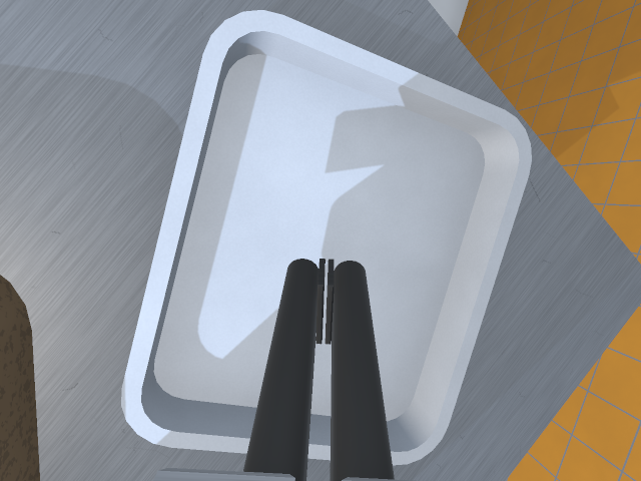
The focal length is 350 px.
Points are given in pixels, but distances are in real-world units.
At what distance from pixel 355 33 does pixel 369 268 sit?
93 millimetres

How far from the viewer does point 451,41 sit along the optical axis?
146mm

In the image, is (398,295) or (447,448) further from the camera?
(447,448)

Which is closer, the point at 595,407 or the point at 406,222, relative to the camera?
the point at 406,222

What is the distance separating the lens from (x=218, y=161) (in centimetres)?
12.8

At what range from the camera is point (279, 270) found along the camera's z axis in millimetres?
139

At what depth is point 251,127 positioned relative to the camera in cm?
12.9

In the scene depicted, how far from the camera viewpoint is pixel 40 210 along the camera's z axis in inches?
4.70

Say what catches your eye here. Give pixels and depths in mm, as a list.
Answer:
- tray [314, 191]: 138 mm

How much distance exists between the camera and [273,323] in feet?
0.465

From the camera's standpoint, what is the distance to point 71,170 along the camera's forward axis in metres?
0.120

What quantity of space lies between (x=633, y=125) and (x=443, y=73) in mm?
382

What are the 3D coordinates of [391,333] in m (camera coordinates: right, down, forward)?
(0.031, 0.041, 0.155)

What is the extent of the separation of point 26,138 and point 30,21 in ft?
0.120

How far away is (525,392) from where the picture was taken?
0.183m

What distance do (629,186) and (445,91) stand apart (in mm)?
378

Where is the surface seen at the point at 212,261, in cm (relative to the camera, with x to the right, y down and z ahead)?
(-4.1, 0.8, 13.2)

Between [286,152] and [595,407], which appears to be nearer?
[286,152]
